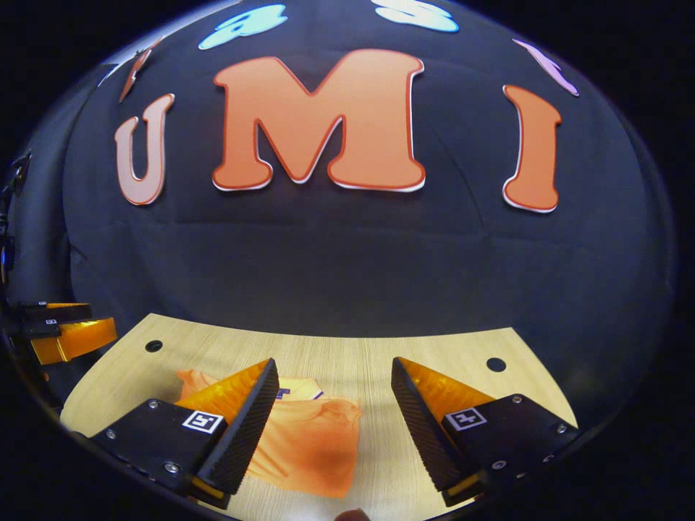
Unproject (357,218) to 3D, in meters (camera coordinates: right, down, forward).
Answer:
(0.017, -0.078, 0.373)

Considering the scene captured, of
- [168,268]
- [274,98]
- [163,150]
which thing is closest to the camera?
[274,98]

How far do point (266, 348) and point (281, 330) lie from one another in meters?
0.066

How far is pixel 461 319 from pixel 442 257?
7.93 inches

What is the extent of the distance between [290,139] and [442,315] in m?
0.488

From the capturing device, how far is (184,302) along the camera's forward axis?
0.492 m

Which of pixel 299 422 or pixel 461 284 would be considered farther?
pixel 461 284

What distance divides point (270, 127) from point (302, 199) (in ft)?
0.488

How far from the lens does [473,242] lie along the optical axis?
382 millimetres

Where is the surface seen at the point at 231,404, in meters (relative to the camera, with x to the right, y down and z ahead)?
(-0.053, 0.077, 0.079)

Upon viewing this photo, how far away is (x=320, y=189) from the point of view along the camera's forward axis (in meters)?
0.350

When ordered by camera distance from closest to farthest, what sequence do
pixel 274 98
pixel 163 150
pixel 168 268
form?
pixel 274 98
pixel 163 150
pixel 168 268

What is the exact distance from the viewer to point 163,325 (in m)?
0.475

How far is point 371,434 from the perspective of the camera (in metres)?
0.260

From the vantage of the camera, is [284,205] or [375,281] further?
[375,281]

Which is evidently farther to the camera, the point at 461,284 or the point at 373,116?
the point at 461,284

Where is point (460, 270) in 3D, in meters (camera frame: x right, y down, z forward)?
(0.221, 0.022, 0.415)

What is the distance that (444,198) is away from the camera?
1.136 ft

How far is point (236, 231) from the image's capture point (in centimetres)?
39.2

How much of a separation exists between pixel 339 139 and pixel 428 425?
37.1 cm

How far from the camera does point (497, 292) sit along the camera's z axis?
0.439 meters

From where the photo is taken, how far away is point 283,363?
1.373ft

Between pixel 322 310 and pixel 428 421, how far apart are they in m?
0.416
